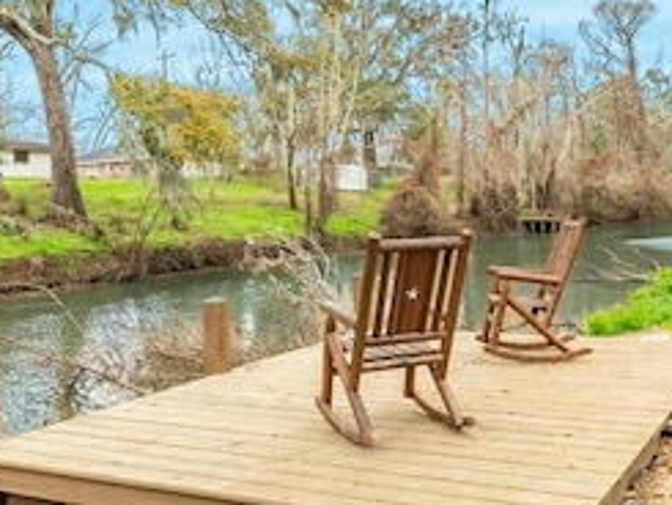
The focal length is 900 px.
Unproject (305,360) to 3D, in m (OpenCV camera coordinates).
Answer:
(-0.21, 0.77, 6.55)

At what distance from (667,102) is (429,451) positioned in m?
40.7

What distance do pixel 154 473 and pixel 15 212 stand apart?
1992 cm

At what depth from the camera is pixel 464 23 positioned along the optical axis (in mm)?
33283

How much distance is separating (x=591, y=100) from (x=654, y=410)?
102ft

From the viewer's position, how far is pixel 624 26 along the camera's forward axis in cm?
3992

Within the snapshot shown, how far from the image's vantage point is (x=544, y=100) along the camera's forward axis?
3203 centimetres

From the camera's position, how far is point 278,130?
32087 mm

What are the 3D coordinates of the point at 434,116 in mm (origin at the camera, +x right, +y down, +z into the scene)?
(3331, -4587, 29879)

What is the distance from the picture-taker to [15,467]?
437cm

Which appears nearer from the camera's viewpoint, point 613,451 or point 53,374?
point 613,451

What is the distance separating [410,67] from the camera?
1339 inches

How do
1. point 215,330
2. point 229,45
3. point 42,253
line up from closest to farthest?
point 215,330 < point 42,253 < point 229,45

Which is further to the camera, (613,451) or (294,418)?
(294,418)

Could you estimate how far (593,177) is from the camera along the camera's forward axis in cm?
3338

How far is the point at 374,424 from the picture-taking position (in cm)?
472

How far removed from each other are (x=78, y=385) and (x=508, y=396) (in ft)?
19.3

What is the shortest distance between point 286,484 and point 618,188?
106ft

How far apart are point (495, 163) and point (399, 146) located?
17.6 feet

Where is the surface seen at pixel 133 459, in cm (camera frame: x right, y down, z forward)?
(-94, 95, 429)

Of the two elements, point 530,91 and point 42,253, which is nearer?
point 42,253

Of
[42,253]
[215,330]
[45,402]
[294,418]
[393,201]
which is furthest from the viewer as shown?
[393,201]

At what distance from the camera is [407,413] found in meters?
4.93
